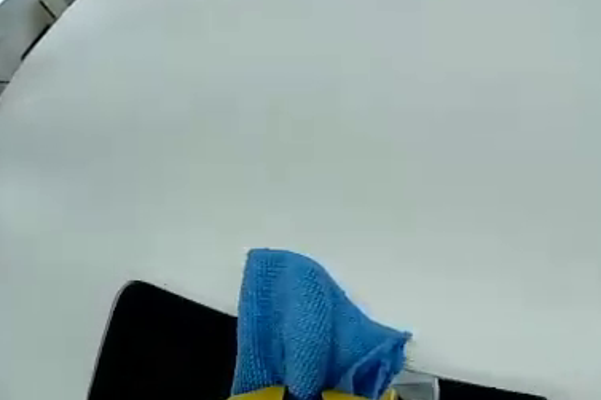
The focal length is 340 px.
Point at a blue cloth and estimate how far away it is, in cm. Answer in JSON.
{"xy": [306, 338], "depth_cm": 11.0}
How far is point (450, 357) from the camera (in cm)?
12.1
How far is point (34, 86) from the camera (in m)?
0.37
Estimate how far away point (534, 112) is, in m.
0.15
